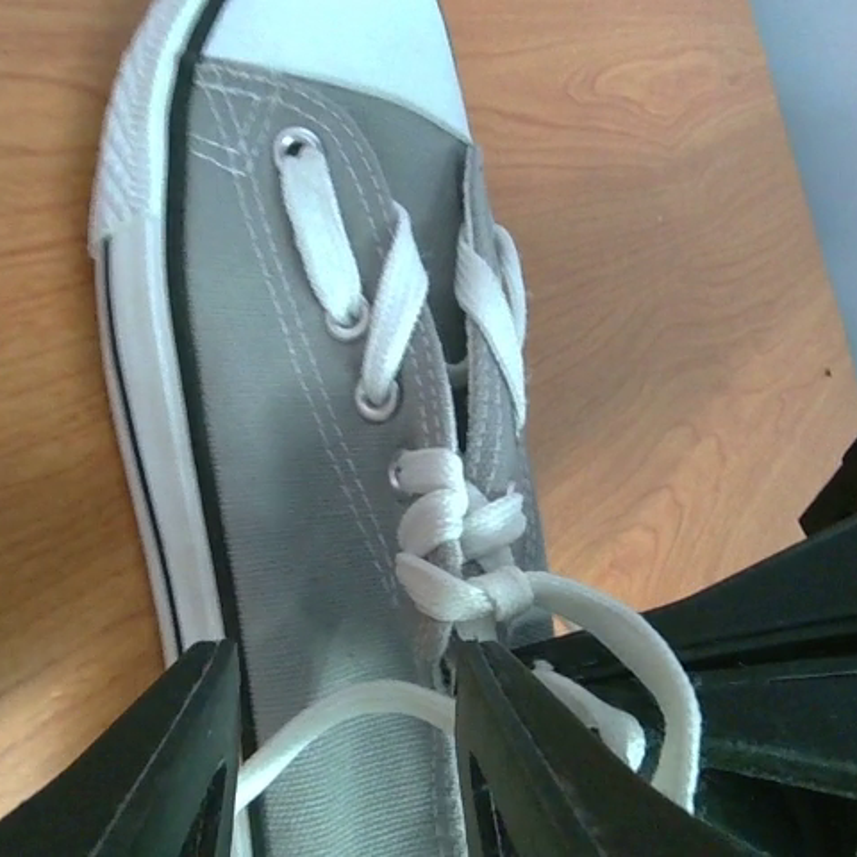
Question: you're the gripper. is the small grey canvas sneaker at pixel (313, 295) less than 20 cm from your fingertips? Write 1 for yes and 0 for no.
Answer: 1

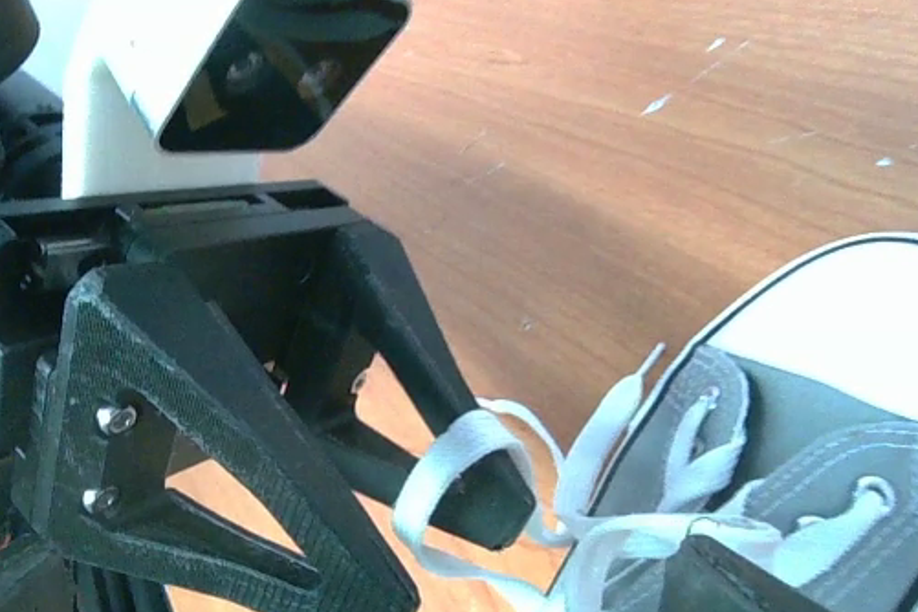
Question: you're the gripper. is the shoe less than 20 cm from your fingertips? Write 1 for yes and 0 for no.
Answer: 1

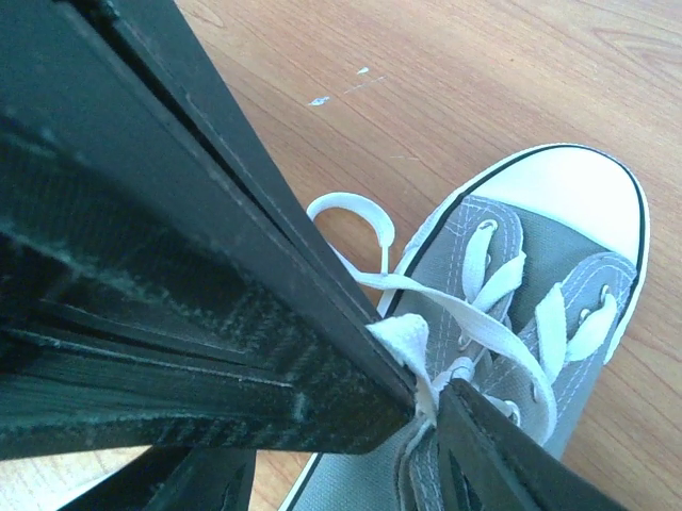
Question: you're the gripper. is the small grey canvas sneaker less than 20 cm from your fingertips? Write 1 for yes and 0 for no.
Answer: 1

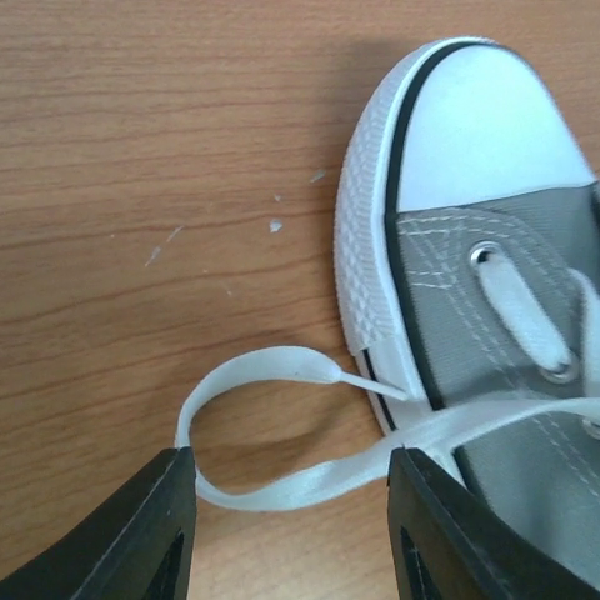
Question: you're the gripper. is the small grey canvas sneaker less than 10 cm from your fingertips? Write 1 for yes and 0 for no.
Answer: 1

